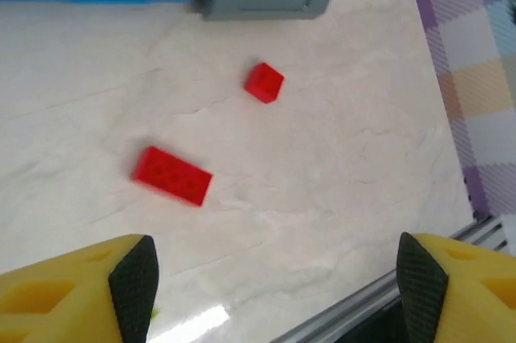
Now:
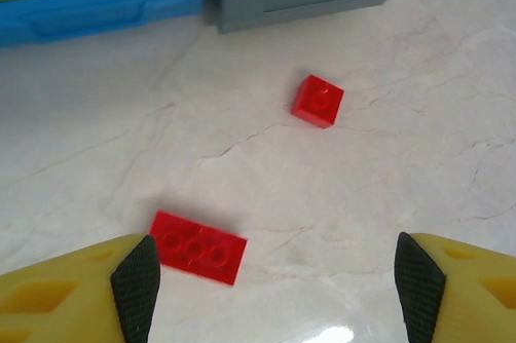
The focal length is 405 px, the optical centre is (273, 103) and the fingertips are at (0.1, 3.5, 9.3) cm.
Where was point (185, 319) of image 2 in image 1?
[161, 232]
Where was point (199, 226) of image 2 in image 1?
[178, 161]
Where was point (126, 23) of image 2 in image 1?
[135, 0]
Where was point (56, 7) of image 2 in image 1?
out of view
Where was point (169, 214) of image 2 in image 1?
[156, 148]
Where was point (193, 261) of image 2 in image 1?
[173, 186]
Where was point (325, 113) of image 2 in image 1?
[270, 92]
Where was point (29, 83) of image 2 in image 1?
[49, 34]
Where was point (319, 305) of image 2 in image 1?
[254, 232]
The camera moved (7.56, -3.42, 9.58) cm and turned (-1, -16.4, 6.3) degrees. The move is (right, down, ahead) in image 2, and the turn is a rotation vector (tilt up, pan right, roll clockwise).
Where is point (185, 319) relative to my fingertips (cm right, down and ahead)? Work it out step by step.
Match in image 1: (161, 232)
Lens distortion: small
Corrected for the turn = (161, 232) rotated by (1, 16.4, -6.3) degrees = (293, 225)
Shift in x = 293 - 185 = 108 px
Pixels from centre = 293 - 273 = 20 px
Depth = (focal length * move right - pixels from centre * move ahead) / shift = (405 * 7.56 - 20 * 9.58) / 108 = (3061.8 - 191.6) / 108 = 2870.2 / 108 = 26.6 cm
Right of the camera ≈ -5.9 cm
Down from the camera ≈ 14.4 cm
Offset = (right, down, depth) - fingertips = (-5.9, 14.4, 26.6) - (0.1, 3.5, 9.3) = (-6.0, 10.9, 17.3) cm
Would closing now pinch that exact spot? no
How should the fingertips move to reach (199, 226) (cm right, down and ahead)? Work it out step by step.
Match in image 1: (178, 161)
Lens distortion: small
Corrected for the turn = (178, 161) rotated by (1, 16.4, -6.3) degrees = (302, 156)
Shift in x = 302 - 199 = 103 px
Pixels from centre = 302 - 273 = 29 px
Depth = (focal length * move right - pixels from centre * move ahead) / shift = (405 * 7.56 - 29 * 9.58) / 103 = (3061.8 - 277.82) / 103 = 2783.98 / 103 = 27.0 cm
Right of the camera = (x - centre x) * depth / focal length = (199 - 273) * 27.0 / 405 = -4.9 cm
Down from the camera = (y - centre y) * depth / focal length = (226 - 103) * 27.0 / 405 = 8.2 cm
Offset = (right, down, depth) - fingertips = (-4.9, 8.2, 27.0) - (0.1, 3.5, 9.3) = (-5.0, 4.7, 17.7) cm
Would closing now pinch that exact spot? no
